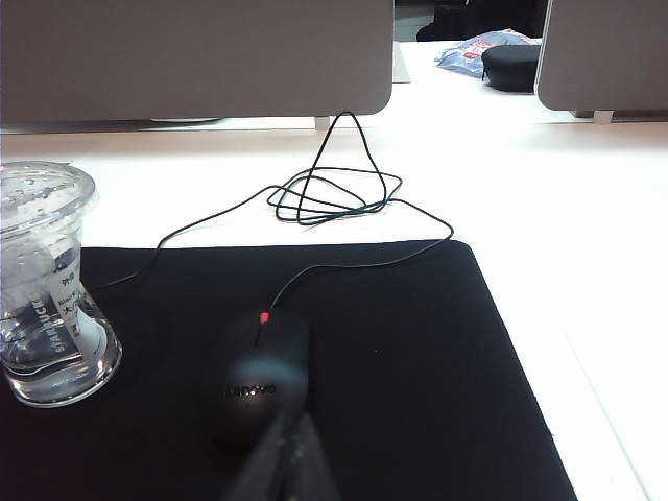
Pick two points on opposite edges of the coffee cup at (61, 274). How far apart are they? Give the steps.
Physical size ≈ 13.9 cm
Edge pixels: (61, 163), (61, 406)
Size in pixels = 406 - 163 = 243 px
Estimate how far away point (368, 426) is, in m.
0.259
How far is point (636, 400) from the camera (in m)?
0.271
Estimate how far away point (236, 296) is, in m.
0.360
